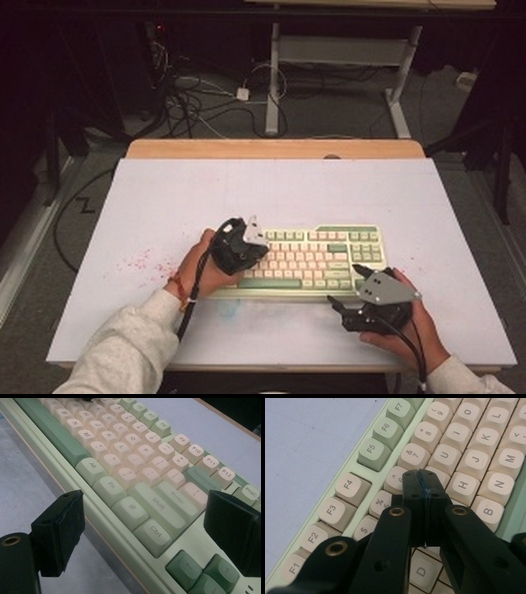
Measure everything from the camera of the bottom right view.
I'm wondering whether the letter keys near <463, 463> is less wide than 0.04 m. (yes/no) Yes.
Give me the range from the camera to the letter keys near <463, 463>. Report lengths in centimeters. 11.4
